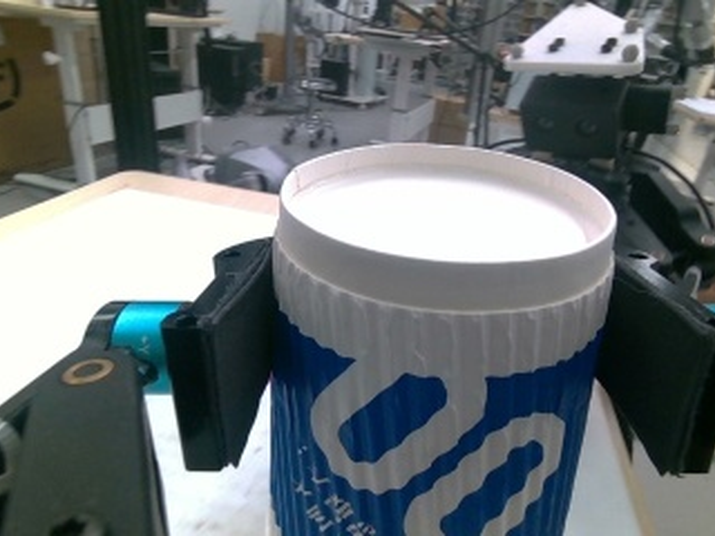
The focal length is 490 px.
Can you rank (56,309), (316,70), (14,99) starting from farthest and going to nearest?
(316,70) > (14,99) > (56,309)

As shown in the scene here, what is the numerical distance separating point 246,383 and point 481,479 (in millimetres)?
42

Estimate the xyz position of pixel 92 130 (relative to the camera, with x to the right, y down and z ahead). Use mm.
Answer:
(-1070, -558, 2018)

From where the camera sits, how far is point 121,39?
1.19 m

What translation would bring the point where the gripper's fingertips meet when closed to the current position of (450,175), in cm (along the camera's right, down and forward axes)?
(0.6, -2.9, 0.1)

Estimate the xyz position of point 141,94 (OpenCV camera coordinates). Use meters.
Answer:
(-0.547, -0.441, 1.260)

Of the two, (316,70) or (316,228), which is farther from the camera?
(316,70)

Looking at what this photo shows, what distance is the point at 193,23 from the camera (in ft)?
7.67

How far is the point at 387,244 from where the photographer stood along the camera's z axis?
0.07 m

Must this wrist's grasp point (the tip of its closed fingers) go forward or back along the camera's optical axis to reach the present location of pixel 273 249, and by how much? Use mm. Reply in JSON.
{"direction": "back", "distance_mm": 23}

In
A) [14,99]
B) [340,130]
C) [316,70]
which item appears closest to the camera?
[14,99]

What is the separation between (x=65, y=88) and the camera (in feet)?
6.36

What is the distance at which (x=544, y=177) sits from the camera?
0.336ft

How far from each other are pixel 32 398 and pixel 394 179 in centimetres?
7.4

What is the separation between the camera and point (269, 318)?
0.299 feet

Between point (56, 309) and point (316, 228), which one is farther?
point (56, 309)

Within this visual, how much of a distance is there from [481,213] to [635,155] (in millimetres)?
157

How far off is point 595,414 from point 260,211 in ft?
1.32

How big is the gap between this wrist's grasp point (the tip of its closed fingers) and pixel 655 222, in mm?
128

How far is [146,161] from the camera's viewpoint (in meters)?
1.33

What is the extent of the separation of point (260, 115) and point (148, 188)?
11.662ft

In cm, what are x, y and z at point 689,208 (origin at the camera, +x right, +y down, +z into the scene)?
(12.7, -2.3, 17.7)

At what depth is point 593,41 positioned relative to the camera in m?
0.19

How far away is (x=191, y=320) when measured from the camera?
0.07 metres

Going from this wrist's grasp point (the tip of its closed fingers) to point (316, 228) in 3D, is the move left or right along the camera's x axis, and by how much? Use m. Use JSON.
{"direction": "left", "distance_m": 0.022}

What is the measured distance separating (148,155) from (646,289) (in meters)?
1.42

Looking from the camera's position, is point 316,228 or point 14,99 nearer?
point 316,228
